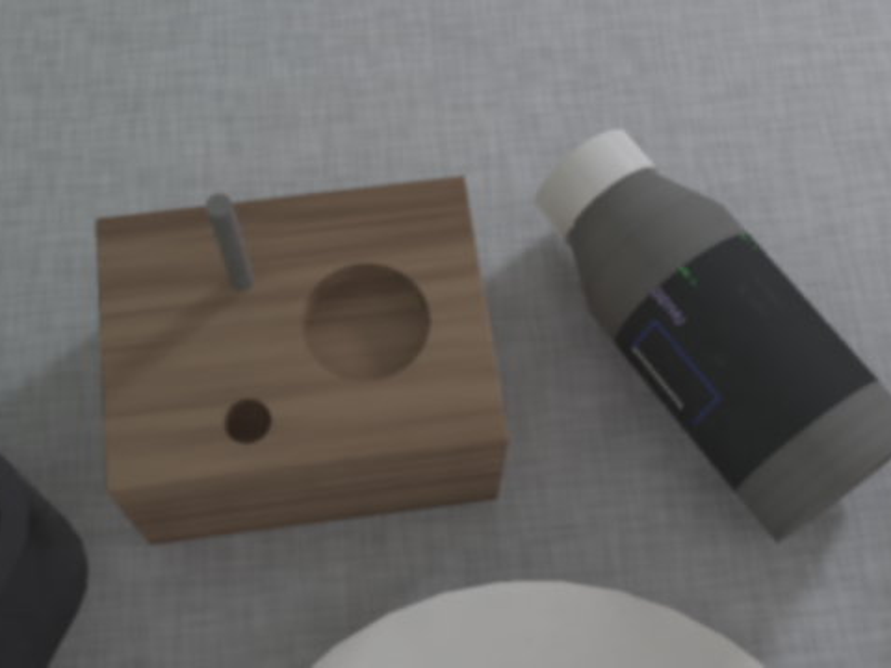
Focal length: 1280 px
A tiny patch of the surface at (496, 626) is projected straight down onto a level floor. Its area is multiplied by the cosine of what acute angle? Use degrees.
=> 12°
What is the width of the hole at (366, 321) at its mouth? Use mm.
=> 29 millimetres
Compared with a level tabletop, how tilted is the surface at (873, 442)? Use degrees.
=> 6°
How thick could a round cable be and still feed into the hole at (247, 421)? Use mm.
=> 10 millimetres
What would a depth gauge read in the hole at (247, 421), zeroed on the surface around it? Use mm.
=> 10 millimetres
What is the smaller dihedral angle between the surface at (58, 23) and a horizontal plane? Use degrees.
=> 0°
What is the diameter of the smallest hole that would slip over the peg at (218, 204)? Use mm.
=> 5 millimetres
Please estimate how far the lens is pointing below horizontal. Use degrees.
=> 67°
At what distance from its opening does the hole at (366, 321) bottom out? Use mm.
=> 8 millimetres
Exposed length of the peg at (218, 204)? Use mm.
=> 36 millimetres
